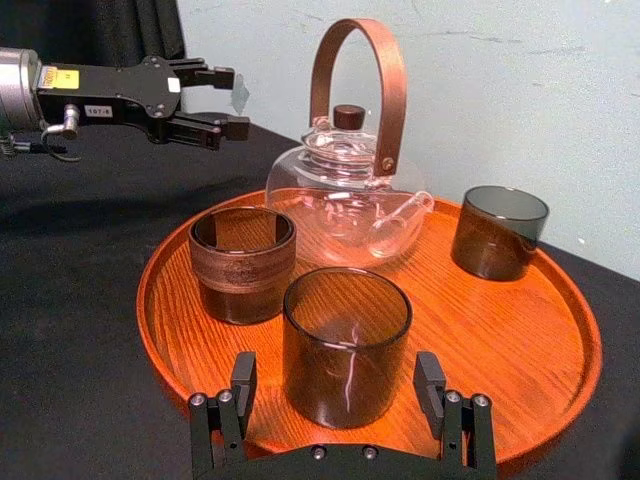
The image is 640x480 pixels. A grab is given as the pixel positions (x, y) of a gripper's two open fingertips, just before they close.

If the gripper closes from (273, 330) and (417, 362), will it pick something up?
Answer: Yes

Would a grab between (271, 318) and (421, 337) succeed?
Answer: Yes

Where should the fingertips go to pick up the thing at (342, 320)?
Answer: [[264, 335], [423, 351]]

